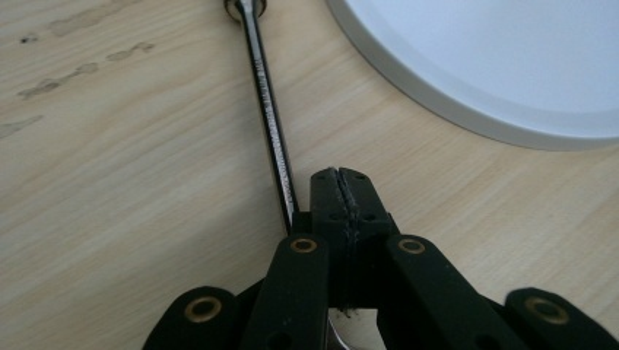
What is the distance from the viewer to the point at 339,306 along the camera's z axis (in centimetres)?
8.0

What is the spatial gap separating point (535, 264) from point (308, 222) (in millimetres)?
97

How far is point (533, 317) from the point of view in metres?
0.055

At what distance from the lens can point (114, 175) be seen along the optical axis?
0.116 metres

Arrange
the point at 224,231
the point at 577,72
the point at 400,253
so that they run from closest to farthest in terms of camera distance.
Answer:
1. the point at 400,253
2. the point at 224,231
3. the point at 577,72

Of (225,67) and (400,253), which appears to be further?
(225,67)

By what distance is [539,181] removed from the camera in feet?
0.437

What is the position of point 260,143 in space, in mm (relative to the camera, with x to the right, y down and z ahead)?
(-19, -13, 125)

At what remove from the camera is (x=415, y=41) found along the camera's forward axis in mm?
133

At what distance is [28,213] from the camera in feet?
0.358

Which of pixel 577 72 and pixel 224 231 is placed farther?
pixel 577 72

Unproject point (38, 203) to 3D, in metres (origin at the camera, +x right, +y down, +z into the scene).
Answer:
(-0.095, 0.010, 0.111)

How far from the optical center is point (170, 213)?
0.374 feet

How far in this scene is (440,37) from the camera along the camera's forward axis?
136 mm

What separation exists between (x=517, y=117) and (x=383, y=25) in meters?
0.067

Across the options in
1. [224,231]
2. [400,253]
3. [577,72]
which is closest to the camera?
[400,253]

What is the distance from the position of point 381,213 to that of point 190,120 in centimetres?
8.5

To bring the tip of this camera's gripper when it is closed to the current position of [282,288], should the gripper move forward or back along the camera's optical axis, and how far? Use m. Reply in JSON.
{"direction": "back", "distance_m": 0.055}

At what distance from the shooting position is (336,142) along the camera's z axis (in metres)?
0.129

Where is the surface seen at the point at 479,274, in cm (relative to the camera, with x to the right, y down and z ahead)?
(6.4, 3.8, 11.9)

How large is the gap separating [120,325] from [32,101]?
0.092 meters

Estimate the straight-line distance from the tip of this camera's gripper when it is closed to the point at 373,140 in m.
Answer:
0.032

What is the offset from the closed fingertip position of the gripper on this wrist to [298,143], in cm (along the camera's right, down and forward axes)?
(-1.4, -2.0, 1.4)

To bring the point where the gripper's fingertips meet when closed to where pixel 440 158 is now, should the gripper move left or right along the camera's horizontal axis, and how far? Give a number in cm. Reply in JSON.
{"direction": "right", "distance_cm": 4.5}

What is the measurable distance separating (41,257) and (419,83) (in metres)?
0.152
